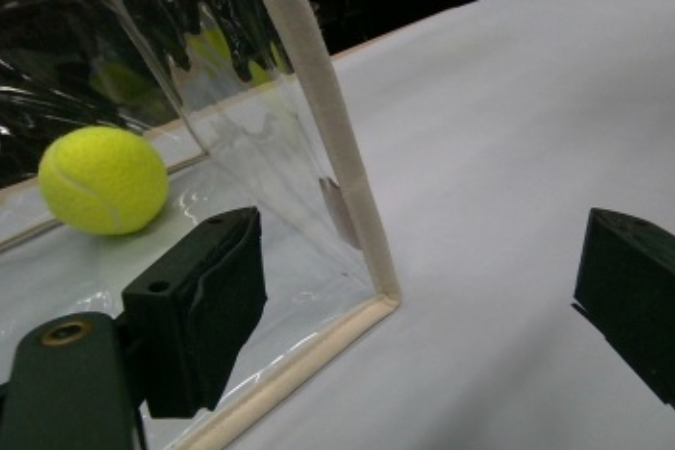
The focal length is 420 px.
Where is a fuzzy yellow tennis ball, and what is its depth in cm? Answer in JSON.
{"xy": [102, 170], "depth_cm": 23.4}
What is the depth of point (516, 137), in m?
0.29
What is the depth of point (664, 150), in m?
0.25
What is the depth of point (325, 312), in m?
0.19
